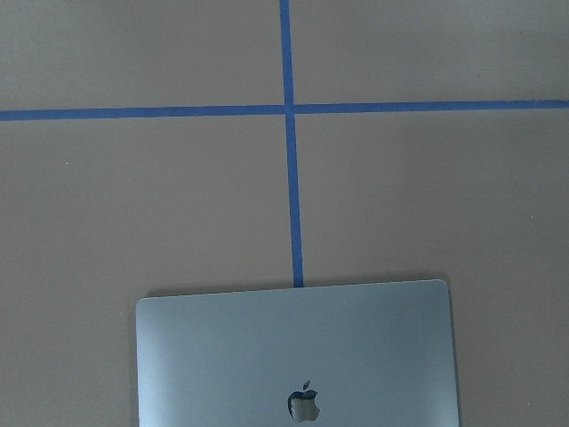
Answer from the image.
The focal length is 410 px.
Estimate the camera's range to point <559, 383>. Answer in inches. 16.9
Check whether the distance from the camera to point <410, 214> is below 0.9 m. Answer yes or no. Yes
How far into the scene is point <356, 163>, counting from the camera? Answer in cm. 43.1
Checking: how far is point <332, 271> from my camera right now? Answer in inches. 16.6
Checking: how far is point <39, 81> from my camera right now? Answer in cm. 41.1
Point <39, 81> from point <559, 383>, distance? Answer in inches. 24.3
